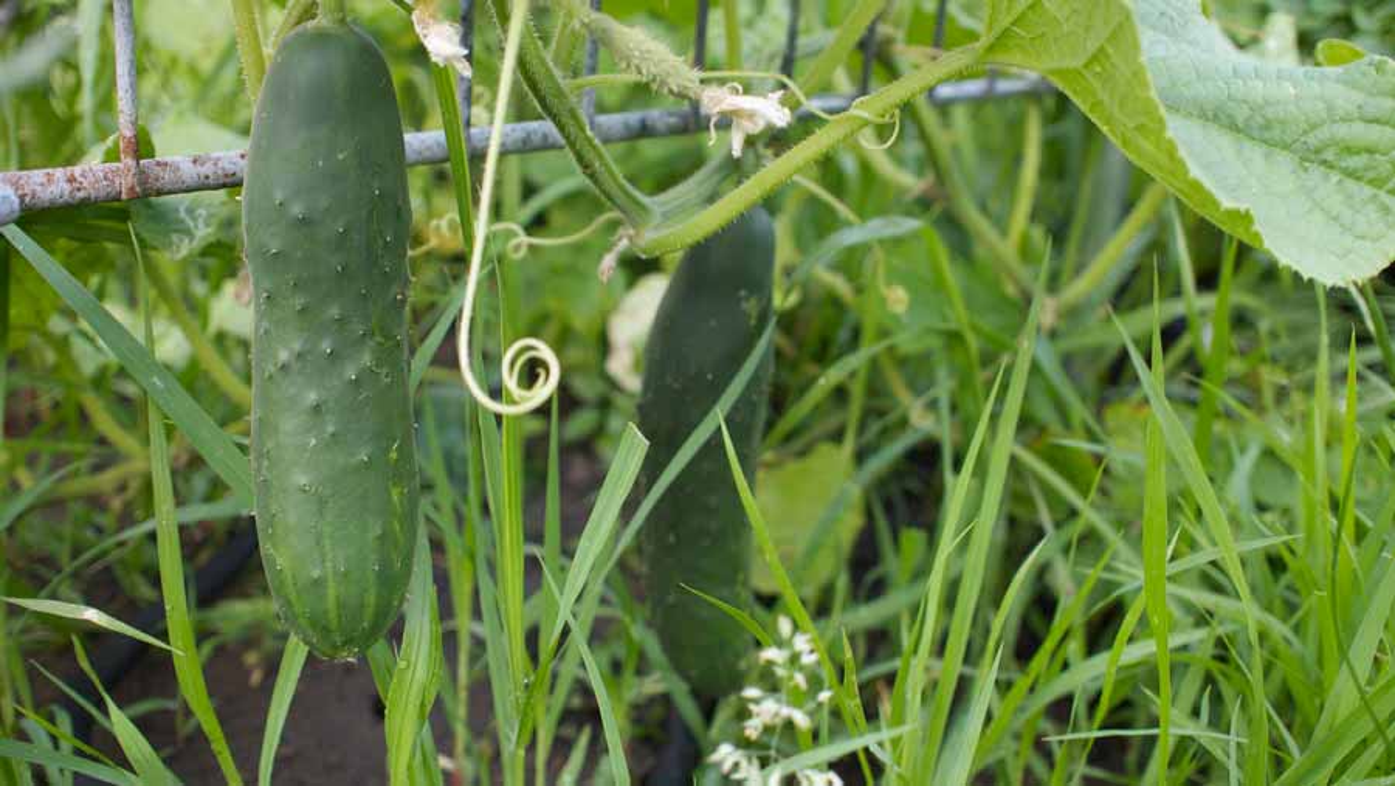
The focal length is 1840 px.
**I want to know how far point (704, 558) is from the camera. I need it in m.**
roughly 0.742 m

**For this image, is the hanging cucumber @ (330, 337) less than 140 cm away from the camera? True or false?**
true

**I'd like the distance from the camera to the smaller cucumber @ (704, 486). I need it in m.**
roughly 0.733 m

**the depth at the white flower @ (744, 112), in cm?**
roughly 59.5 cm

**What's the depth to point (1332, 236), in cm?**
roughly 57.8 cm

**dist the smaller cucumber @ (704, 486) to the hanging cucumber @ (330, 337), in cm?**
roughly 21.3 cm

